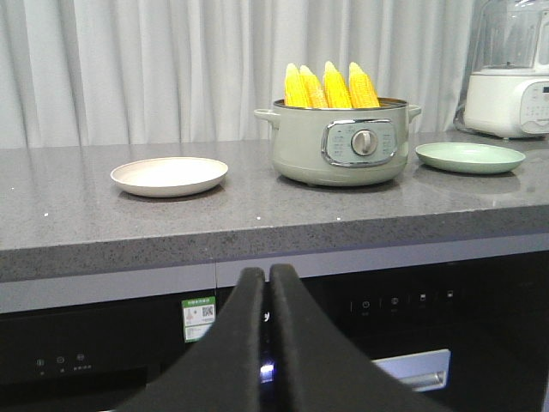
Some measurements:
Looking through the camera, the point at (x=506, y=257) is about 66.5 centimeters away.
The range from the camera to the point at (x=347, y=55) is 114.1 centimeters.
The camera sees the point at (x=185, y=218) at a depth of 58.4 centimeters.
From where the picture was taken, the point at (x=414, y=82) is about 122.2 centimeters away.
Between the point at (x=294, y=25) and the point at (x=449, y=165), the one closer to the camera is the point at (x=449, y=165).
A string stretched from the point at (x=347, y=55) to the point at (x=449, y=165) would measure 48.8 centimeters.
